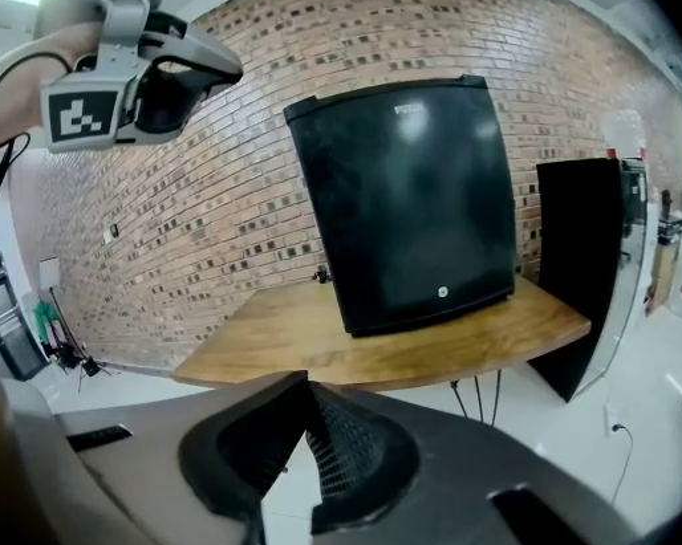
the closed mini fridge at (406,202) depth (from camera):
13.5in
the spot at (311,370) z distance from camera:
14.7in
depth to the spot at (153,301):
44.2in
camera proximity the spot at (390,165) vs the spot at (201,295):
the spot at (390,165)
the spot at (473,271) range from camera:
15.3in
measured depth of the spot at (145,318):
46.8in
